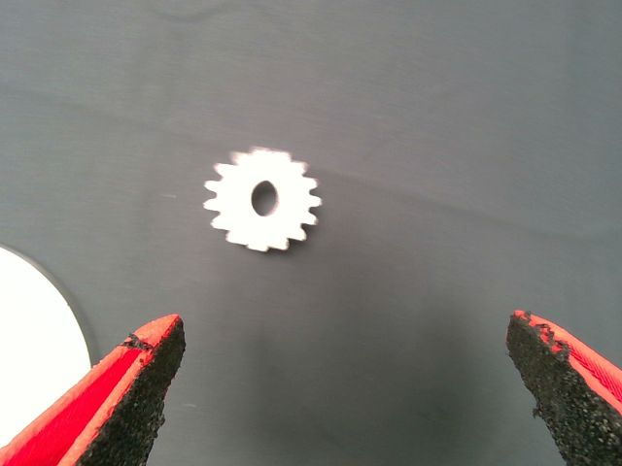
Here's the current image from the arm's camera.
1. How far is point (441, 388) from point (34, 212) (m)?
Roughly 0.198m.
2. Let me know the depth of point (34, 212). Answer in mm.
It's about 157mm away.
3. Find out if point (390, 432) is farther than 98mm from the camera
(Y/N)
Y
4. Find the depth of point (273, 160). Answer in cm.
15.7cm, roughly.
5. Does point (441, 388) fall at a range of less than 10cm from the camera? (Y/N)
N
